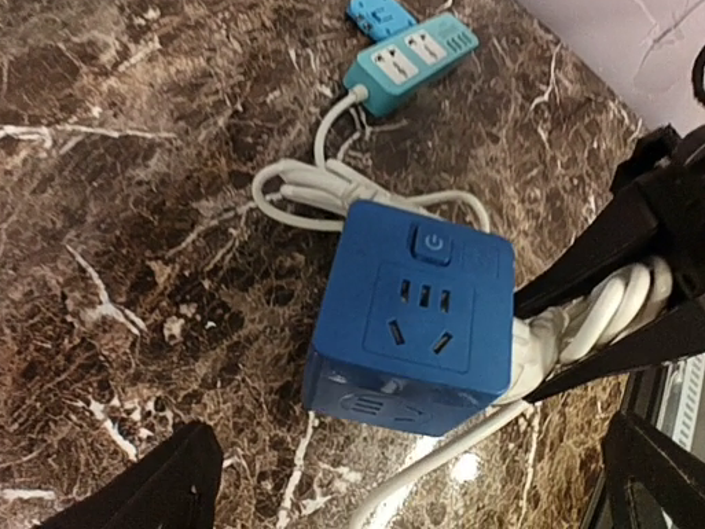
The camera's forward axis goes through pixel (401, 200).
[request] With axes x right, y down, z forward, give the vector in cm that goes from the camera to the teal power strip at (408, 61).
[reply] 0.6, -12.0, 39.2
[request] Where in 3D space is the small blue adapter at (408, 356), relative to the camera? Use the camera axes x right, y down, z forward and give the answer in cm.
[reply] 0.2, 4.3, 12.5
